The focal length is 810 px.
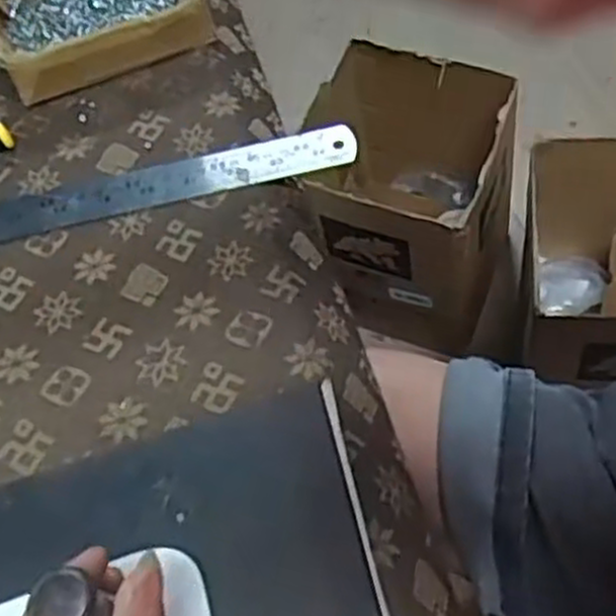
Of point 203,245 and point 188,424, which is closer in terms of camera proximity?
point 188,424

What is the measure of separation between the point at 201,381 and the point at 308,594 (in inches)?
4.47

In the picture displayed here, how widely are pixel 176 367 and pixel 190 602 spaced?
0.111 meters

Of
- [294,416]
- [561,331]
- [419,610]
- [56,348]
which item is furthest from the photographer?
[561,331]

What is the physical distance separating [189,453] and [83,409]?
0.206 ft

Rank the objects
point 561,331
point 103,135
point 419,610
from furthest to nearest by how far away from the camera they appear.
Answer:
1. point 561,331
2. point 103,135
3. point 419,610

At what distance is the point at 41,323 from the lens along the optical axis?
445mm

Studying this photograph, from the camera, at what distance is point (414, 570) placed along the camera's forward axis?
36.4cm

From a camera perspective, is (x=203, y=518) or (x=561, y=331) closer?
(x=203, y=518)

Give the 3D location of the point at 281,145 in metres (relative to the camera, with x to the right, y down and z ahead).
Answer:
(-0.015, -0.097, 0.474)

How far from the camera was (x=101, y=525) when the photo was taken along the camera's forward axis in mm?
381

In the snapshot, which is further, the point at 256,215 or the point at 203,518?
the point at 256,215

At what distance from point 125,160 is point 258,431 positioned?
19.6cm

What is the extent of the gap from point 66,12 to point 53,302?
0.227 m

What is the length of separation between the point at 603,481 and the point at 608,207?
0.616 metres

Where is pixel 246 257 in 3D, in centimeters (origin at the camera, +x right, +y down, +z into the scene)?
(-3.2, -2.8, 44.3)

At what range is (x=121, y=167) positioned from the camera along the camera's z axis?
1.599 feet

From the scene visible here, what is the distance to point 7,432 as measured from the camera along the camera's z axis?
1.373ft

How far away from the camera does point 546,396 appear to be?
1.669ft

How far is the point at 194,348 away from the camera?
1.387ft

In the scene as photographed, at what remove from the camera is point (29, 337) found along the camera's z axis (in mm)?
442

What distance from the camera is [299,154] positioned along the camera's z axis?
0.473 meters

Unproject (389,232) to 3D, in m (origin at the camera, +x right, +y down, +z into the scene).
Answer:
(0.100, -0.093, 0.971)
